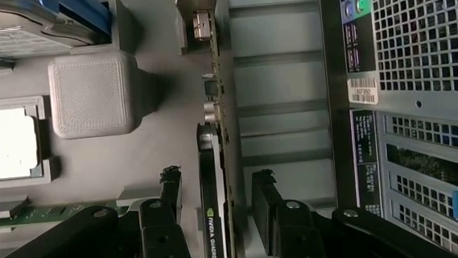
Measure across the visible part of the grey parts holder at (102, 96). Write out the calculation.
Physical span ≈ 2.8 cm
Edges: (99, 52), (106, 135)
Span in pixels = √((106 - 99)² + (135 - 52)²) = 83 px
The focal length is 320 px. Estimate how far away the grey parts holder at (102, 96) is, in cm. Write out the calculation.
Distance from the camera = focal length × physical span / span in pixels = 320 × 2.8 / 83 = 10.8 cm
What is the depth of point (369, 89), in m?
0.210
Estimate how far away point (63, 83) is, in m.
0.106
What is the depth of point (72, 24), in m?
0.159
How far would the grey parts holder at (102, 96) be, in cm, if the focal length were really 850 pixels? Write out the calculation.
Distance from the camera = focal length × physical span / span in pixels = 850 × 2.8 / 83 = 28.7 cm
